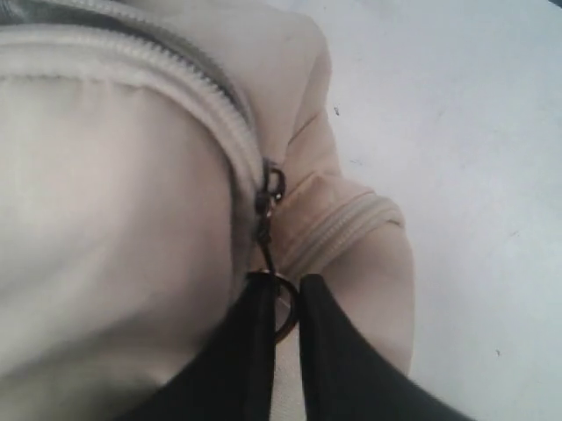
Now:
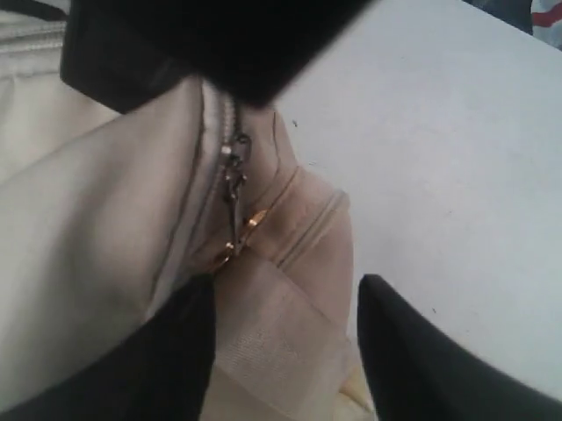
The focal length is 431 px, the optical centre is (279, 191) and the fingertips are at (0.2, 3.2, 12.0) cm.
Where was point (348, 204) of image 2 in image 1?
[401, 222]
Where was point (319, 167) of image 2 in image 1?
[363, 166]
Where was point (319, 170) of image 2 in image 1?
[363, 174]
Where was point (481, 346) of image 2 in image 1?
out of view
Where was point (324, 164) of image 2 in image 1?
[369, 163]
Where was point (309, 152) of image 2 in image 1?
[352, 147]
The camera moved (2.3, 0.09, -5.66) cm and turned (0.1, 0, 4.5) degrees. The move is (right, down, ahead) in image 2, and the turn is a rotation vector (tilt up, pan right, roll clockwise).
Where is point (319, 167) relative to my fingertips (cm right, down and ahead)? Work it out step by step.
Match in image 1: (363, 166)
Lens distortion: small
Corrected for the turn = (363, 166) rotated by (-0.1, 0, -4.5) degrees = (361, 160)
Parallax in x = 361 - 319 = 42 px
Pixels from centre = 361 - 279 = 82 px
Depth = (focal length * move right - pixels from centre * move ahead) / parallax = (431 * 2.3 - 82 * (-5.66)) / 42 = (991.3 - (-464.12)) / 42 = 1455.42 / 42 = 34.7 cm
Right of the camera = (x - centre x) * depth / focal length = (319 - 279) * 34.7 / 431 = 3.2 cm
Down from the camera = (y - centre y) * depth / focal length = (167 - 191) * 34.7 / 431 = -1.9 cm
Offset = (right, down, depth) - fingertips = (3.2, -1.9, 34.7) - (0.2, 3.2, 12.0) = (3.0, -5.1, 22.7) cm
Between the fingers? no
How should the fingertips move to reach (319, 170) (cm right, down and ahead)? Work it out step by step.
Match in image 1: (363, 174)
Lens distortion: small
Corrected for the turn = (363, 174) rotated by (-0.1, 0, -4.5) degrees = (361, 168)
Parallax in x = 361 - 319 = 42 px
Pixels from centre = 361 - 279 = 82 px
Depth = (focal length * move right - pixels from centre * move ahead) / parallax = (431 * 2.3 - 82 * (-5.66)) / 42 = (991.3 - (-464.12)) / 42 = 1455.42 / 42 = 34.7 cm
Right of the camera = (x - centre x) * depth / focal length = (319 - 279) * 34.7 / 431 = 3.2 cm
Down from the camera = (y - centre y) * depth / focal length = (170 - 191) * 34.7 / 431 = -1.7 cm
Offset = (right, down, depth) - fingertips = (3.2, -1.7, 34.7) - (0.2, 3.2, 12.0) = (3.0, -4.9, 22.7) cm
Between the fingers? no
